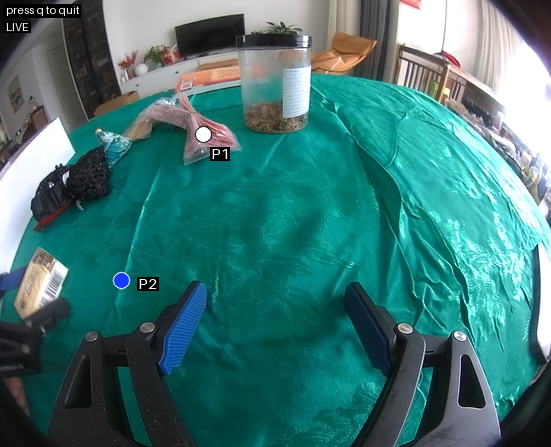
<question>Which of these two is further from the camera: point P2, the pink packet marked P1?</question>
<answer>pink packet marked P1</answer>
